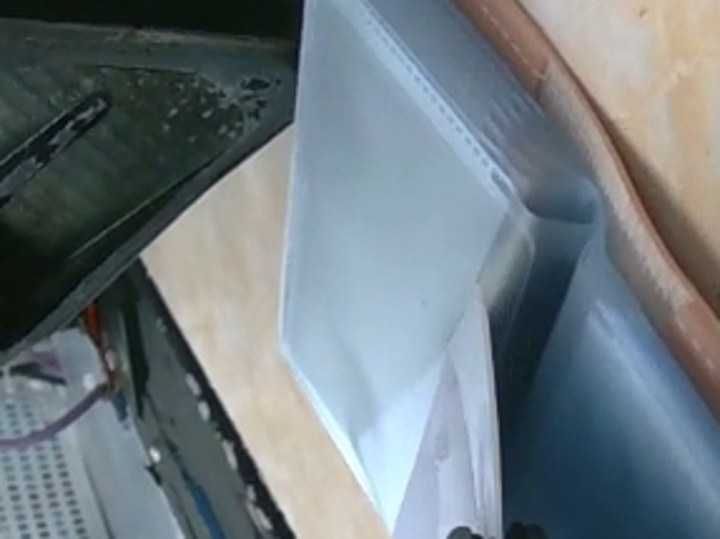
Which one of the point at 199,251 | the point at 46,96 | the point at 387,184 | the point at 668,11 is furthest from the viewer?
the point at 199,251

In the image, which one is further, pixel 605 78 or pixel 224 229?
pixel 224 229

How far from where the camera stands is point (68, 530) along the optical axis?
2.969ft

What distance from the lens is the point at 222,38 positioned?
0.194 meters

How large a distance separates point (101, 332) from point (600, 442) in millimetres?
512

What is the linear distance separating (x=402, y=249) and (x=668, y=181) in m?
0.049

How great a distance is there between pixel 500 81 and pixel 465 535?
6.0 cm

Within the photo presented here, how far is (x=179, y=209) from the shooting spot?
21.2 cm

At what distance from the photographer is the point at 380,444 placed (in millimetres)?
195

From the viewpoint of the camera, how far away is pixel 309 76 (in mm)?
180

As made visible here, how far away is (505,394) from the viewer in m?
0.151

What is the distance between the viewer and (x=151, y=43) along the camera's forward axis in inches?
7.57

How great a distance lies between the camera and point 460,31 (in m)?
0.156

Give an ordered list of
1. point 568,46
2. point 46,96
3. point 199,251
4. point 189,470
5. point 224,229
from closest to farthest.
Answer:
point 568,46 < point 46,96 < point 224,229 < point 199,251 < point 189,470

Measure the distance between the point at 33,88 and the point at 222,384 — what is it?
8.64 inches

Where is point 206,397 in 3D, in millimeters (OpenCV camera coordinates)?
(-58, 51, 438)

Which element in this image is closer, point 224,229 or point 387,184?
point 387,184

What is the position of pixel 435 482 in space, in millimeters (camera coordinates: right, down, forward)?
(12, 34, 170)

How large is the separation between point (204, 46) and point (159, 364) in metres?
0.334

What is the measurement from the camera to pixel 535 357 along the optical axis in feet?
0.481

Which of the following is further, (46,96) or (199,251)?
(199,251)

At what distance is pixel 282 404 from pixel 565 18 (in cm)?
20.7

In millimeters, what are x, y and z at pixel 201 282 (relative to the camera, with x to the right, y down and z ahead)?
(-54, 5, 398)
